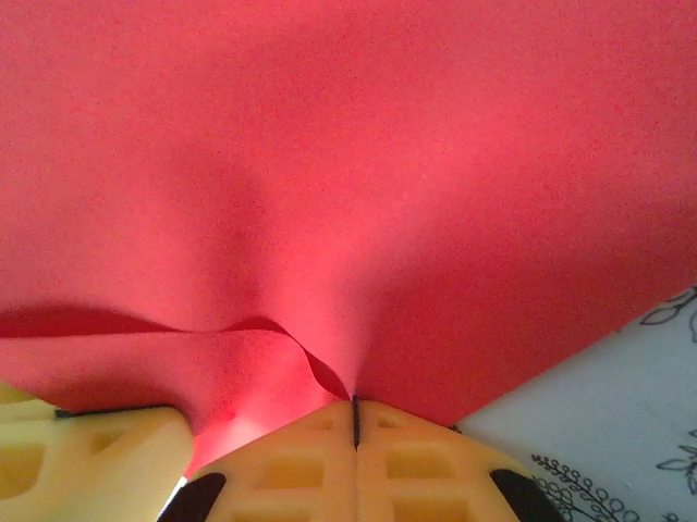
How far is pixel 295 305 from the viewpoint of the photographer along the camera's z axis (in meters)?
0.088

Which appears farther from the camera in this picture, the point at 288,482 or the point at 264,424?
the point at 264,424

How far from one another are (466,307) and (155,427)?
63 mm

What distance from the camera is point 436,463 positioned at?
0.071 metres

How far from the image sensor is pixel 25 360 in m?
0.074

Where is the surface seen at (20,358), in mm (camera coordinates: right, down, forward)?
(-58, 17, 74)

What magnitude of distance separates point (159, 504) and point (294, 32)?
90 millimetres

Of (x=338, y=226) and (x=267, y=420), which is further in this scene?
(x=267, y=420)

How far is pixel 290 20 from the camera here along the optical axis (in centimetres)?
6.2

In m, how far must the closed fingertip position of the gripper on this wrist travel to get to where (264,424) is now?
0.022

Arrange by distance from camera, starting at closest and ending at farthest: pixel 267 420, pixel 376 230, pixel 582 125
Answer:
1. pixel 582 125
2. pixel 376 230
3. pixel 267 420

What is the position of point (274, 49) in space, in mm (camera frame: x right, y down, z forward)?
(-12, -32, 64)

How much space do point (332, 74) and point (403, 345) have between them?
0.158 feet

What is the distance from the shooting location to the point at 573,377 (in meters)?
0.065

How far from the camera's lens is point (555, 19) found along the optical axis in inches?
1.98

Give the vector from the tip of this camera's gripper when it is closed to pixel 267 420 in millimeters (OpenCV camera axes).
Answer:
(-21, 2, 5)

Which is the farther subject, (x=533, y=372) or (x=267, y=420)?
(x=267, y=420)

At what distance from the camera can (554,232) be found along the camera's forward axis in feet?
0.194

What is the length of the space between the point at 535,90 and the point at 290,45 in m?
0.036

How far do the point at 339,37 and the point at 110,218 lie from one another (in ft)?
0.159

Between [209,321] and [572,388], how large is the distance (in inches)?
2.61

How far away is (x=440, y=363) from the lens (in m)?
0.077

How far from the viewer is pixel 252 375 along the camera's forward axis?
3.71 inches

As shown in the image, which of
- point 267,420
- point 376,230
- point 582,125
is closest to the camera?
point 582,125

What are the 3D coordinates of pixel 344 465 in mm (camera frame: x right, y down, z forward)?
(-1, 31, 65)

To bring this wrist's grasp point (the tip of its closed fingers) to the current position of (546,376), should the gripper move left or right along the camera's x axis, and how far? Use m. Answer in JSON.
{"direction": "right", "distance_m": 0.030}
